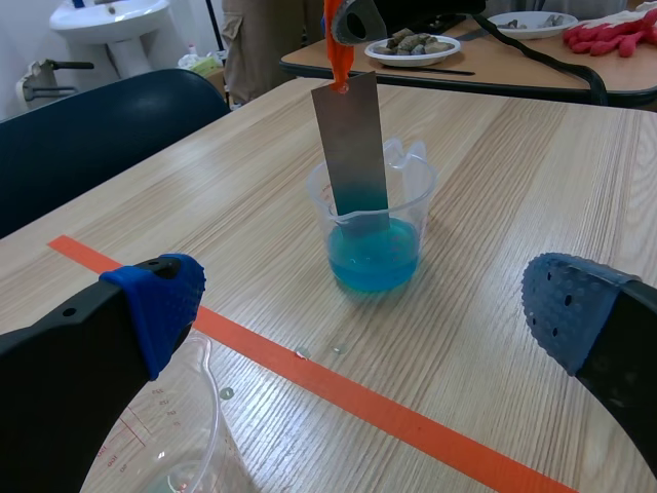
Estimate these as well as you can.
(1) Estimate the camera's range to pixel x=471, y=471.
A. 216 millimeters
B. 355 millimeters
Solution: A
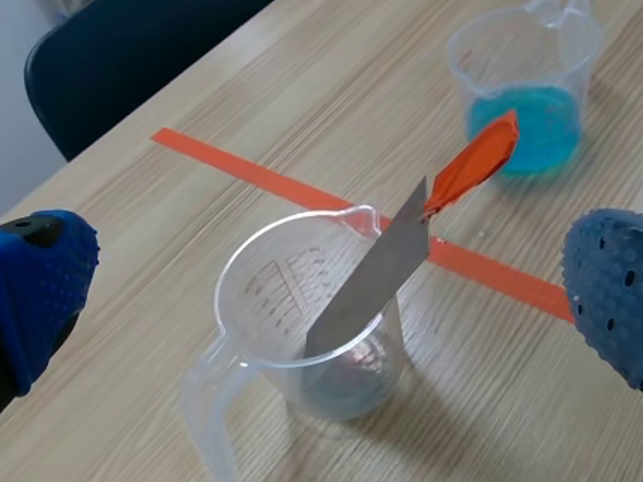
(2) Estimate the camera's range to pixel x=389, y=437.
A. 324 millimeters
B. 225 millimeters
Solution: A
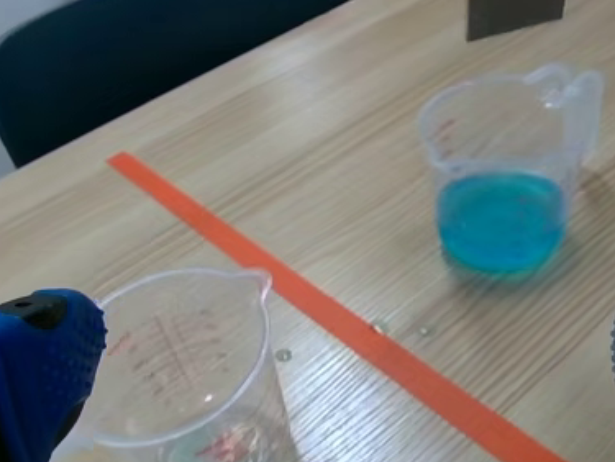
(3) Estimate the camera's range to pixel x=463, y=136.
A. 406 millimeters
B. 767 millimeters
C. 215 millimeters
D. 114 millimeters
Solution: A
